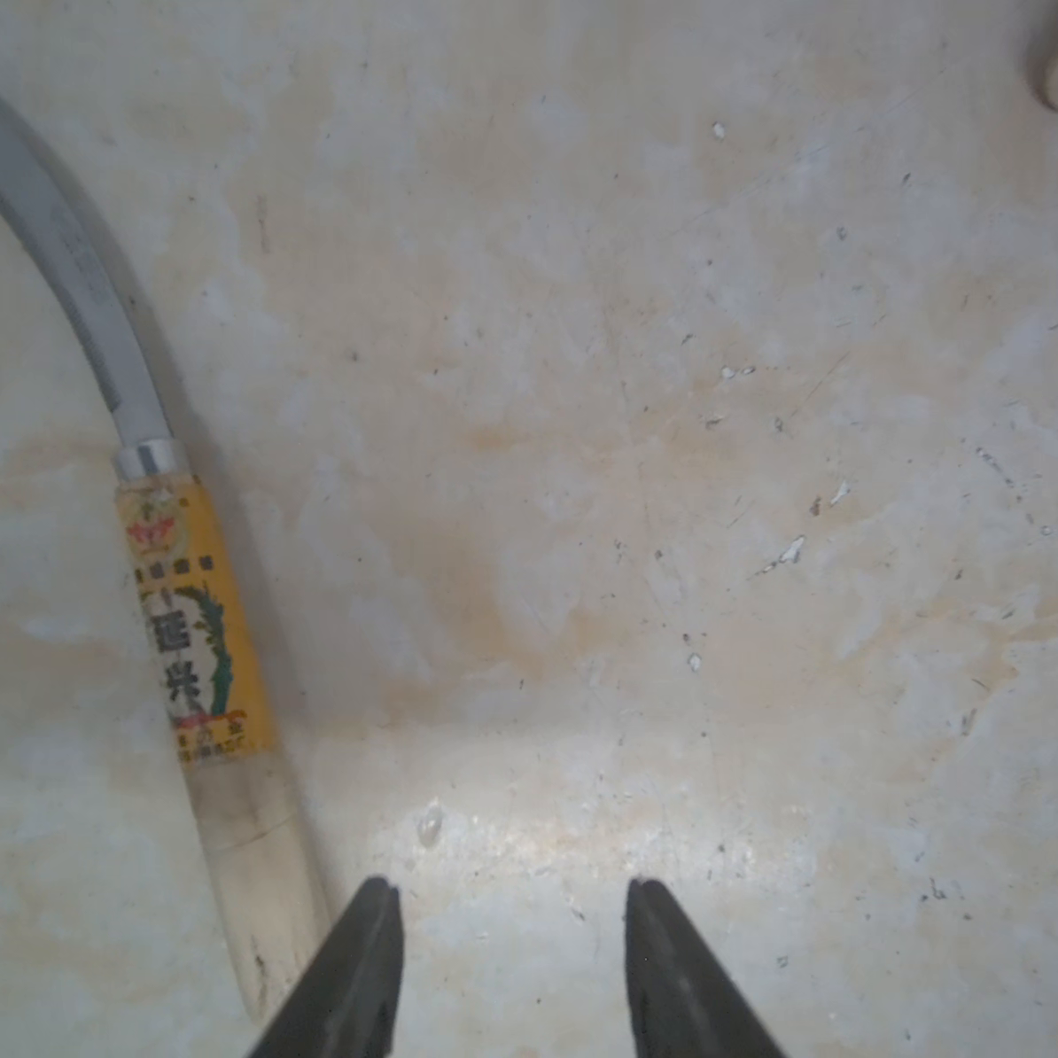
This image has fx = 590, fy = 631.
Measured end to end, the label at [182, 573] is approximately 63 mm.
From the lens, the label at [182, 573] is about 136 mm away.
